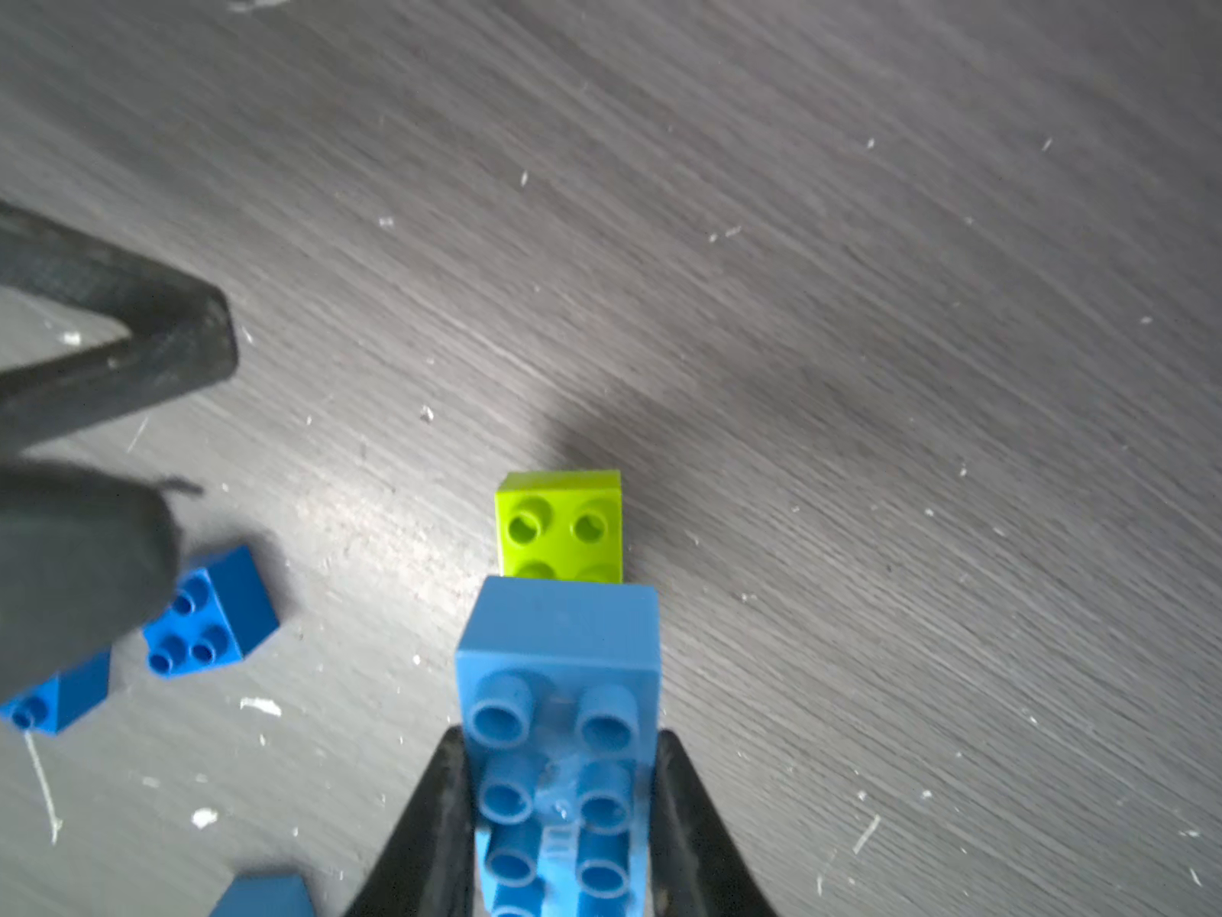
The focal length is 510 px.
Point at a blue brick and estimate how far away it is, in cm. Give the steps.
Pixel: (561, 644)
Endpoints: (467, 746), (654, 746)
Size in the image = 654 - 467 = 187 px
Physical size ≈ 3.0 cm
Depth = focal length × physical size / size in the image = 510 × 3.0 / 187 = 8.2 cm
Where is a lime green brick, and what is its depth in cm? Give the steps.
Pixel: (561, 539)
Endpoints: (498, 527), (621, 527)
Size in the image = 621 - 498 = 123 px
Physical size ≈ 2.7 cm
Depth = focal length × physical size / size in the image = 510 × 2.7 / 123 = 11.2 cm
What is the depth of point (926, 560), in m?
0.16
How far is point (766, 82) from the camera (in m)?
0.14
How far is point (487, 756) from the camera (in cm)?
8.2
